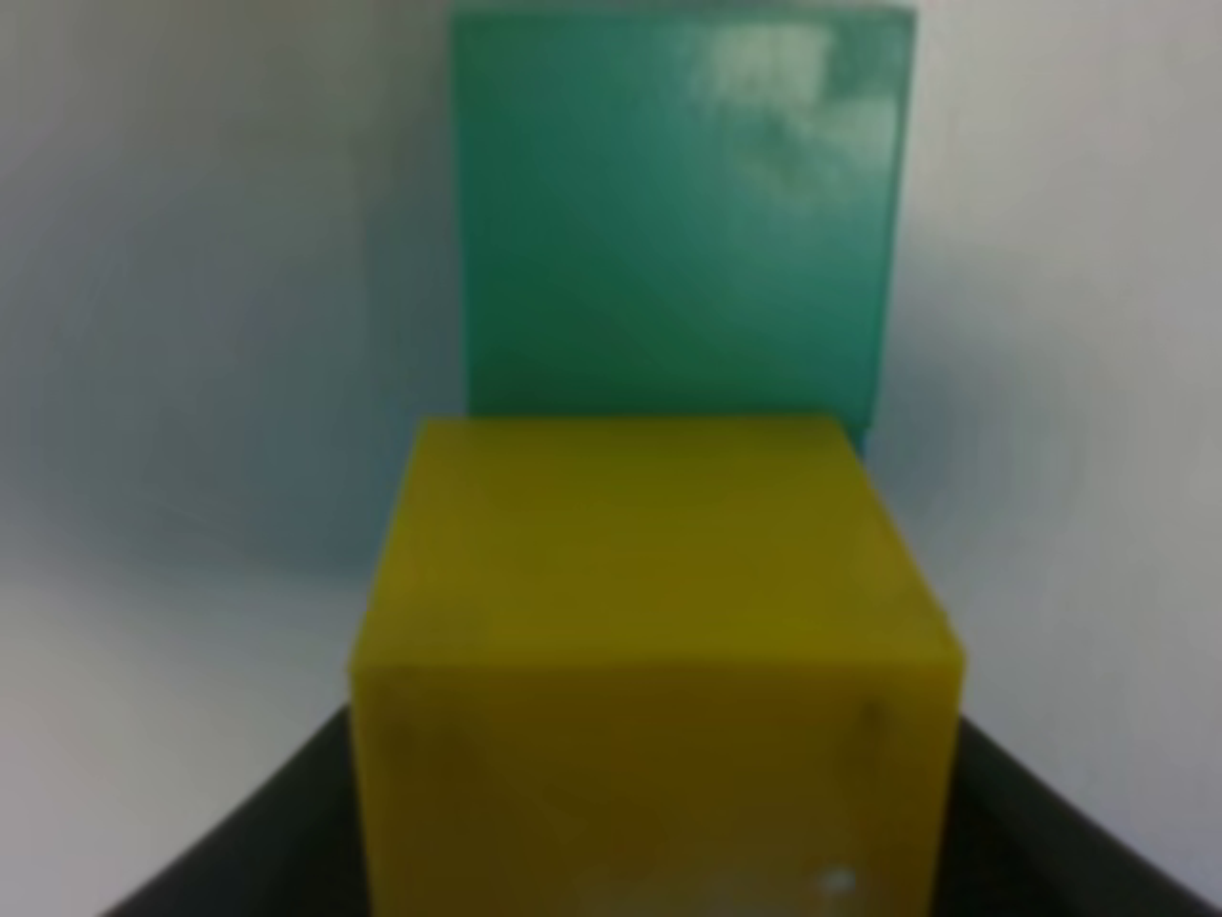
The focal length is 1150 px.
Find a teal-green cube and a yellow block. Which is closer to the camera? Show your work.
Teal-green cube: pixel (680, 176), depth ≈ 11.6 cm
Yellow block: pixel (659, 660), depth ≈ 9.1 cm
Compare the depths: 9.1 < 11.6
Answer: yellow block
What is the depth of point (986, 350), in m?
0.161
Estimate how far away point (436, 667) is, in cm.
9.1
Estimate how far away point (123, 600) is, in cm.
17.2
